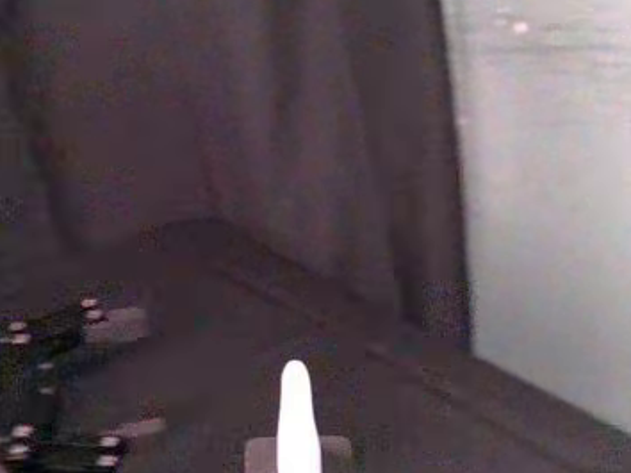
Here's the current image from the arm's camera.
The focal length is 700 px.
Input: Let me know how far beyond the spot at pixel (x=271, y=281) the spot at pixel (x=221, y=163) sits along the viewing direction. Answer in cm.
Output: 16.9 centimeters.
Input: What's the depth to the spot at pixel (x=27, y=177) in cm?
Output: About 76.6 centimeters from the camera.
Input: How far away from the viewer does the spot at pixel (x=544, y=54) sit in cm?
Output: Depth: 75.2 centimeters.
Input: What is the Euclidean distance between the spot at pixel (x=544, y=54) and the spot at pixel (x=271, y=281) in cm?
Output: My estimate is 37.3 centimeters.
Input: Let me know whether the spot at pixel (x=567, y=107) is farther from the camera than 30 centimeters. Yes or no?
Output: yes
Input: So how far away from us is the spot at pixel (x=200, y=304) in this picture in cm?
Output: It's 66.9 centimeters away.
